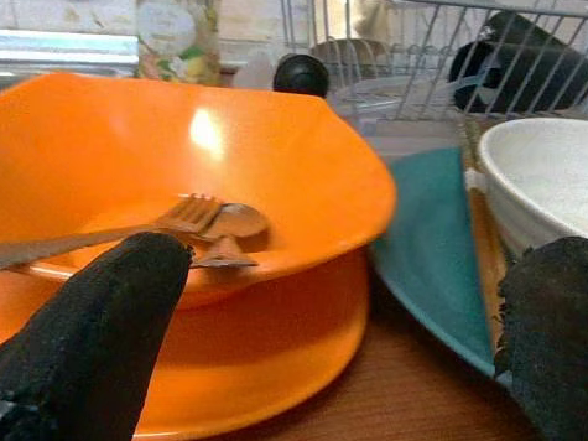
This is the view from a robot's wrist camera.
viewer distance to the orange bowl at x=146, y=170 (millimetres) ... 277
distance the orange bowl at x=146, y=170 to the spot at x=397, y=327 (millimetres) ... 159
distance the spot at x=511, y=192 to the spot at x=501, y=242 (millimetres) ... 38
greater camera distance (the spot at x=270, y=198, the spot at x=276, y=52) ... spot at x=276, y=52
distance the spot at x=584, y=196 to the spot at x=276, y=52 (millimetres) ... 399
